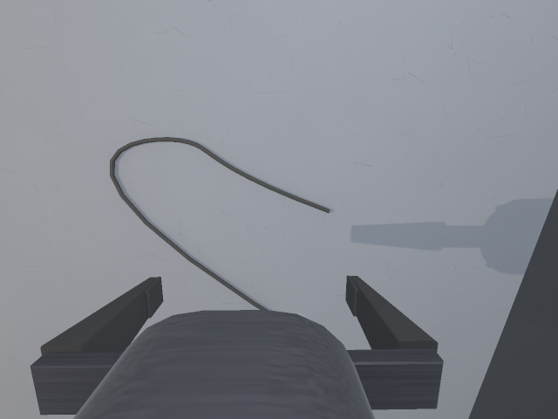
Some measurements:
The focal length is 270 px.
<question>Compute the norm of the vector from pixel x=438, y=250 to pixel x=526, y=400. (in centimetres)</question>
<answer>~181.6cm.</answer>
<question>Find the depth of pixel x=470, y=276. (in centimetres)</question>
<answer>~24.8cm.</answer>
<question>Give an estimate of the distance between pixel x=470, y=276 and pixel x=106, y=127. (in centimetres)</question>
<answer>~35.0cm.</answer>
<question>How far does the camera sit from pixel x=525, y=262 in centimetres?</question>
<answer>~24.4cm.</answer>
